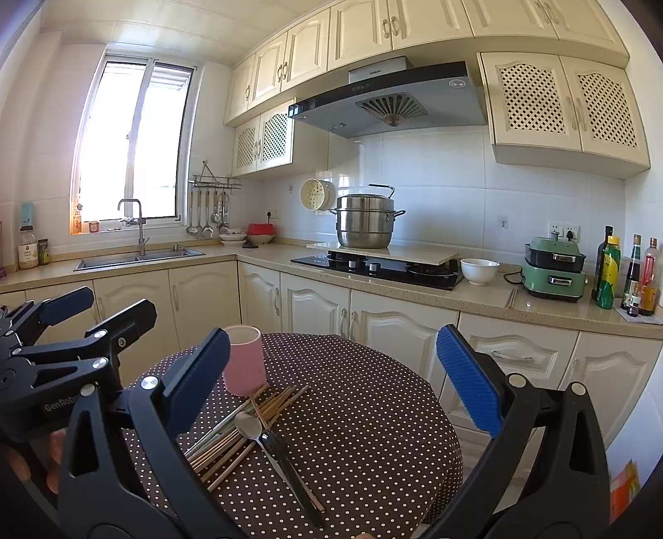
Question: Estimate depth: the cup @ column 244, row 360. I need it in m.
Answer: 0.371m

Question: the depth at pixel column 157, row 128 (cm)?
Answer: 141.3cm

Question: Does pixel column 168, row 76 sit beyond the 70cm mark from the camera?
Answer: yep

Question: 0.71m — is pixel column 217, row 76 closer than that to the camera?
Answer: nope

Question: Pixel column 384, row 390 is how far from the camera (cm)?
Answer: 41.4cm

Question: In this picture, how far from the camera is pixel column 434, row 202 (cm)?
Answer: 123.6cm

